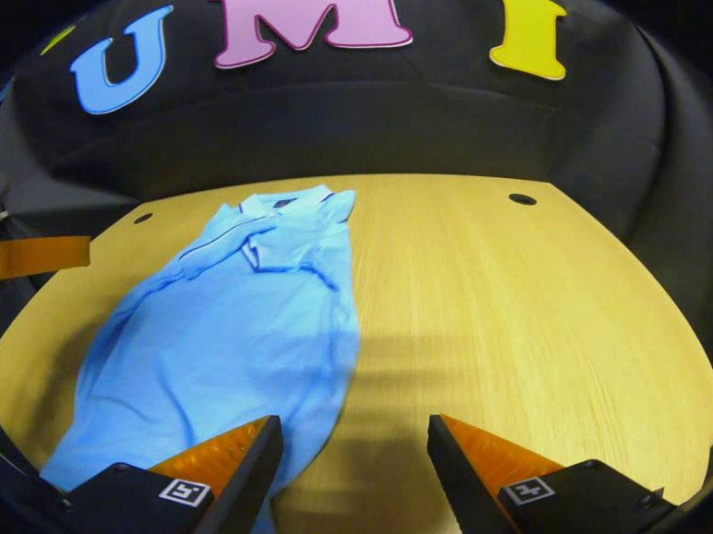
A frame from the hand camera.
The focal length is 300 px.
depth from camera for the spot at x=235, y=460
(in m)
0.084 m.
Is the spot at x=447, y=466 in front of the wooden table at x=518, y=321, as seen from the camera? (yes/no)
Yes.
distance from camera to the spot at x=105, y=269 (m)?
0.406 m.
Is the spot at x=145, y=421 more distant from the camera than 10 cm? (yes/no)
Yes.
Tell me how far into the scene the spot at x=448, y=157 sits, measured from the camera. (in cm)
57.5 cm.
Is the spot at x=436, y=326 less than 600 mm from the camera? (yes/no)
Yes.
